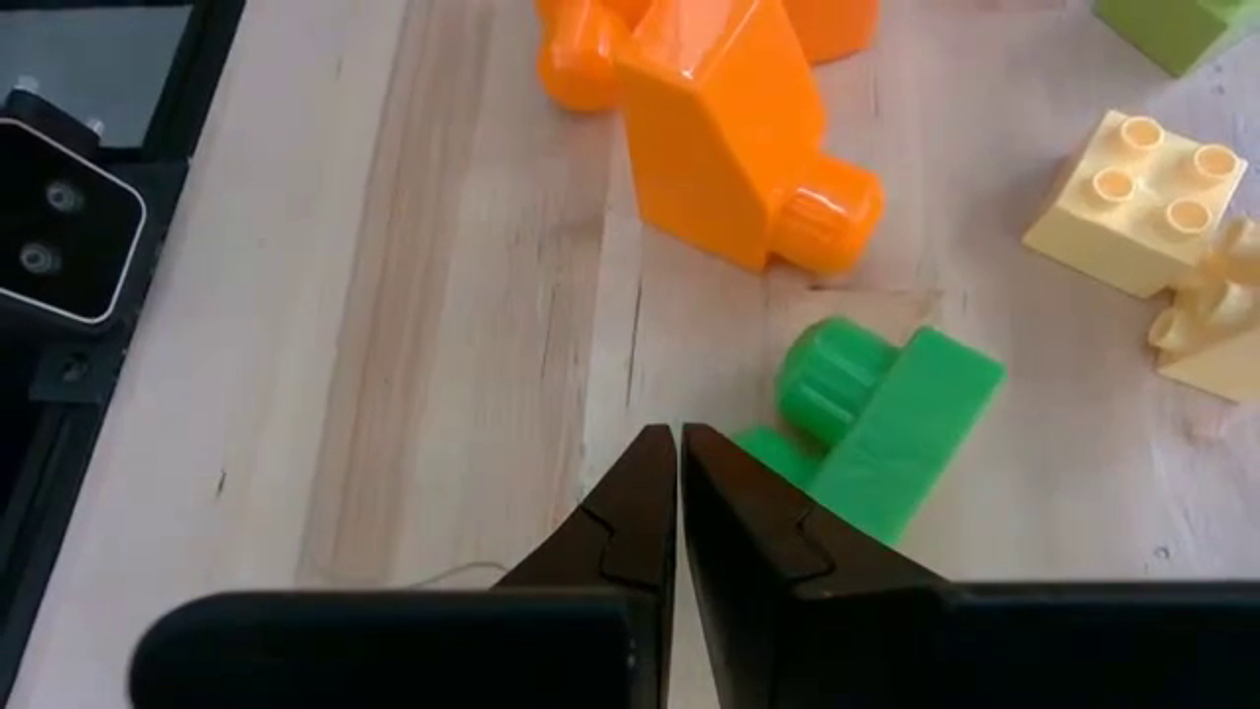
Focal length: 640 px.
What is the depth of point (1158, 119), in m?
0.173
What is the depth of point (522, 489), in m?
0.162
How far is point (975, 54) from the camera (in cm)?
18.6
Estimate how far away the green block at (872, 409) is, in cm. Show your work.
True size ≈ 3.9 cm
Edges: (789, 356), (949, 459)
Apparent size = √((949 − 789)² + (459 − 356)²) = 190 px
Depth = focal length × true size ÷ apparent size = 640 × 3.9 ÷ 190 = 13.1 cm
